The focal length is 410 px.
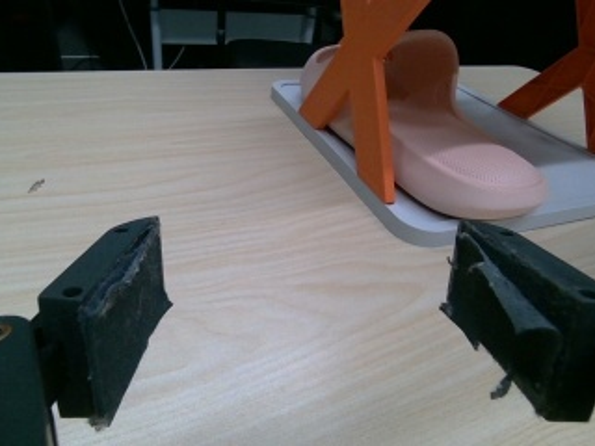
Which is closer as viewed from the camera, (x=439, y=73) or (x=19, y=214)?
(x=19, y=214)

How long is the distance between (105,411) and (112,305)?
1.8cm

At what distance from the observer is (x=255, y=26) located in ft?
5.97

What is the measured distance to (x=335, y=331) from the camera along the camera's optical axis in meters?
0.19

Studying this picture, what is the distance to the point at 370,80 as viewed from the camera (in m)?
0.26

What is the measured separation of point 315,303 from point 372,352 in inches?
1.41

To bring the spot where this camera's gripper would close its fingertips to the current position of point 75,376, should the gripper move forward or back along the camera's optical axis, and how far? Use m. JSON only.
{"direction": "back", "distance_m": 0.049}

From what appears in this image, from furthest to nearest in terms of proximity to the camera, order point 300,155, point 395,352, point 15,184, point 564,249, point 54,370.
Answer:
point 300,155 > point 564,249 > point 15,184 > point 395,352 > point 54,370

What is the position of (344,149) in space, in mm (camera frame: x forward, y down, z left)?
(317, -57, -36)

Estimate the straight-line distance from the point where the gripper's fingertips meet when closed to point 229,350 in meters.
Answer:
0.08

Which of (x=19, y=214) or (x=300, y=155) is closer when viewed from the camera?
(x=19, y=214)

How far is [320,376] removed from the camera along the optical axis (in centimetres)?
17.0

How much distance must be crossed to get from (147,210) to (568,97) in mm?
573

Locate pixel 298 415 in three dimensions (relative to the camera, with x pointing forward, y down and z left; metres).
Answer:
(0.155, 0.074, 0.000)

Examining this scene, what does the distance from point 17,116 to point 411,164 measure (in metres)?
0.31

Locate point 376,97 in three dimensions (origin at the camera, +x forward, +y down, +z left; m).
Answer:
(0.255, -0.079, -0.049)

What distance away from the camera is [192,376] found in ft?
0.53

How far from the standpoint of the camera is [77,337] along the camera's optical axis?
6.3 cm

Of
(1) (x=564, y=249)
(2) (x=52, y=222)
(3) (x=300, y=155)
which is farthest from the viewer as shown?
(3) (x=300, y=155)

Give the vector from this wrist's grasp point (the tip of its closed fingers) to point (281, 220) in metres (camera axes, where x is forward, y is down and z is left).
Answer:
(0.138, -0.009, 0.013)

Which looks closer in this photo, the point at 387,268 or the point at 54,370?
the point at 54,370

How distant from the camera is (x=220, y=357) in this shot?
0.555 ft

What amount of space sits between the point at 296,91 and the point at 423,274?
0.826 ft

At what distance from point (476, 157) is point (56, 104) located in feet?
1.12

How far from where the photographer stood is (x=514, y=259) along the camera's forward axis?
8.2cm

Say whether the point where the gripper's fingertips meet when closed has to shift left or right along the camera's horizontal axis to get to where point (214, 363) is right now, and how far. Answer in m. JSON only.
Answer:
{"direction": "left", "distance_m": 0.037}

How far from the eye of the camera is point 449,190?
0.25 m
